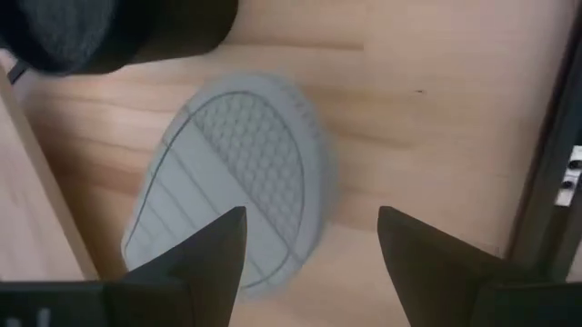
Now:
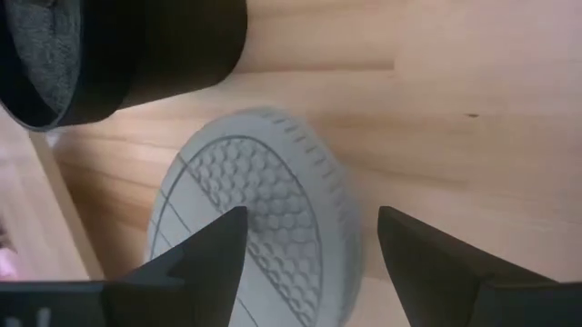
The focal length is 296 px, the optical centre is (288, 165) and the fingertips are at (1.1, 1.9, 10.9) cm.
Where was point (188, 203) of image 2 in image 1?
[190, 148]
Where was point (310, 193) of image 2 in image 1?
[297, 138]
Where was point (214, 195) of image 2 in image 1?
[215, 142]
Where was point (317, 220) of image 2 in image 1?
[302, 160]
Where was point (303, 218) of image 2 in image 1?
[291, 158]
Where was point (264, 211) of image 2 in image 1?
[258, 153]
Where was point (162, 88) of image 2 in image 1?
[166, 51]
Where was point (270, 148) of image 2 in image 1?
[267, 102]
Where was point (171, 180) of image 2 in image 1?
[175, 128]
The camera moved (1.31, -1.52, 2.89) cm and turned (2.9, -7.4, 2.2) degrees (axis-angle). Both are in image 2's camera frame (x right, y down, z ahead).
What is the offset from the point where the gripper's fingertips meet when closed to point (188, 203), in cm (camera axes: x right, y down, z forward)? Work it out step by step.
In image 1: (190, 148)
Lens distortion: small
With the camera's turn undone = (190, 148) rotated by (-2.9, 7.4, -2.2) degrees = (231, 166)
Parallax in x = 231 - 188 = 43 px
Pixels from centre = 231 - 288 = -57 px
Depth = (focal length · move right - pixels from centre · move ahead) / parallax = (296 · 1.31 - (-57) · 2.89) / 43 = (387.76 - (-164.73)) / 43 = 552.49 / 43 = 12.8 cm
Right of the camera = (x - centre x) · depth / focal length = (188 - 288) · 12.8 / 296 = -4.3 cm
Down from the camera = (y - centre y) · depth / focal length = (203 - 165) · 12.8 / 296 = 1.6 cm
Offset = (right, down, depth) - fingertips = (-4.3, 1.6, 12.8) - (1.1, 1.9, 10.9) = (-5.4, -0.3, 1.9) cm
Between the fingers? no
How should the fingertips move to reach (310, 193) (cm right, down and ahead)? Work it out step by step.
In image 1: (297, 138)
Lens distortion: small
With the camera's turn undone = (297, 138) rotated by (-2.9, 7.4, -2.2) degrees = (335, 152)
Parallax in y = 152 - 193 = -41 px
Pixels from centre = 152 - 165 = -13 px
Depth = (focal length · move down - pixels from centre · move ahead) / parallax = (296 · (-1.52) - (-13) · 2.89) / (-41) = (-449.92 - (-37.57)) / (-41) = -412.35 / (-41) = 10.1 cm
Right of the camera = (x - centre x) · depth / focal length = (310 - 288) · 10.1 / 296 = 0.8 cm
Down from the camera = (y - centre y) · depth / focal length = (193 - 165) · 10.1 / 296 = 1.0 cm
Offset = (right, down, depth) - fingertips = (0.8, 1.0, 10.1) - (1.1, 1.9, 10.9) = (-0.3, -0.9, -0.8) cm
Between the fingers? maybe
